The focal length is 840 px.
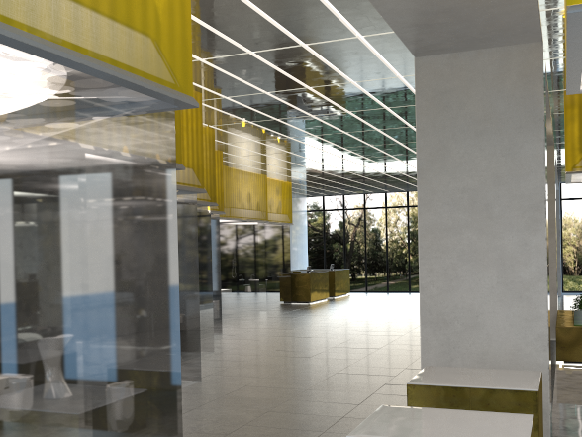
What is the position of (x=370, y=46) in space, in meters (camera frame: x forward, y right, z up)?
(14.76, 1.22, 2.80)

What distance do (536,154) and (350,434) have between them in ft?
21.9

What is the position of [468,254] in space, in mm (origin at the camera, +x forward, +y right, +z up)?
(12793, 2380, -518)

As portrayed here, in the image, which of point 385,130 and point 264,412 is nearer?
point 264,412

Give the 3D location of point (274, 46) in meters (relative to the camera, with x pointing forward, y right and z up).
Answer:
(13.98, -0.29, 2.73)

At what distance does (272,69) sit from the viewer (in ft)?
51.8

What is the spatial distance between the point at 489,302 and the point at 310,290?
1183 inches

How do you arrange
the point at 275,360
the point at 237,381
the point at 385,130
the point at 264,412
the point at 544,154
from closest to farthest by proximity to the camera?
the point at 544,154, the point at 264,412, the point at 237,381, the point at 275,360, the point at 385,130

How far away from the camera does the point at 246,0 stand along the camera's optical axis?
454 inches

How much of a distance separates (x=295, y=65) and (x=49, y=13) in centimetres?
1082

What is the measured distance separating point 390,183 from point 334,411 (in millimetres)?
32217

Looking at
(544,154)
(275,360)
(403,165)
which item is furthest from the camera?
(403,165)

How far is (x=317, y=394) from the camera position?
15.9 meters

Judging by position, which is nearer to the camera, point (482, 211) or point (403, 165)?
point (482, 211)

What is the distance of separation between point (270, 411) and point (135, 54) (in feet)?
30.0

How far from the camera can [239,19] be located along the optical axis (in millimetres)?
12211

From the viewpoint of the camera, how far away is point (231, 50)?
1400cm

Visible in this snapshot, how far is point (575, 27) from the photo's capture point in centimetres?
652

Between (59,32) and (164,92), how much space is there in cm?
149

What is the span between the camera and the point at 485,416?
7.98m

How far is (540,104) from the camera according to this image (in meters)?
12.6

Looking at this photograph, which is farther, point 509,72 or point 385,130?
point 385,130

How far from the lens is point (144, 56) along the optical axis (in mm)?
6228
